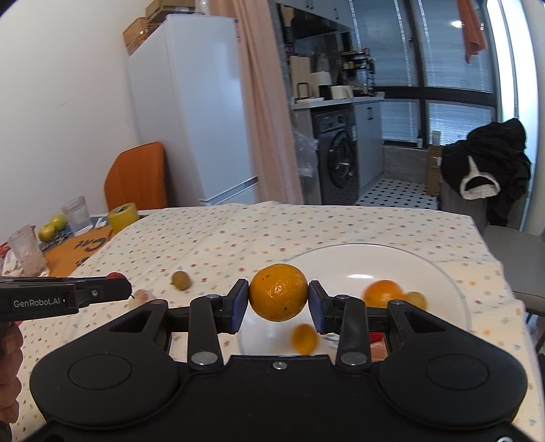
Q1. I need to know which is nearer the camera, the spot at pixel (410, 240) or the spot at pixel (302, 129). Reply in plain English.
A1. Comparing the spot at pixel (410, 240) and the spot at pixel (302, 129), the smaller distance from the camera belongs to the spot at pixel (410, 240).

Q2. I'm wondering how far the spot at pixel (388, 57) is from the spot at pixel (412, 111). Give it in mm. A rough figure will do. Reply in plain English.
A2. As the crow flies, the spot at pixel (412, 111) to the spot at pixel (388, 57) is 637mm.

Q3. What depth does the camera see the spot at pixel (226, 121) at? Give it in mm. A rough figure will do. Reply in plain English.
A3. Seen from the camera, the spot at pixel (226, 121) lies at a depth of 1068mm.

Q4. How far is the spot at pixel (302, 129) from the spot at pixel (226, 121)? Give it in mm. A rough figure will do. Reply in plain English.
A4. distance from the spot at pixel (302, 129) to the spot at pixel (226, 121) is roughly 626mm

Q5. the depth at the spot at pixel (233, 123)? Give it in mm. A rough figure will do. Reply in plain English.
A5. The camera sees the spot at pixel (233, 123) at a depth of 1102mm.

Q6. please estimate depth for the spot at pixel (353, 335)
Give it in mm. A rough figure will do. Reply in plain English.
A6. Measured from the camera, the spot at pixel (353, 335) is 69mm away.

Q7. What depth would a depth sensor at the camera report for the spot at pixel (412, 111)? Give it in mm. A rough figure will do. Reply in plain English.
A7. The spot at pixel (412, 111) lies at roughly 2198mm from the camera.

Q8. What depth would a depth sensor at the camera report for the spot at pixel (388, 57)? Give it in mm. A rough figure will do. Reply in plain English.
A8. The spot at pixel (388, 57) is at a depth of 2076mm.

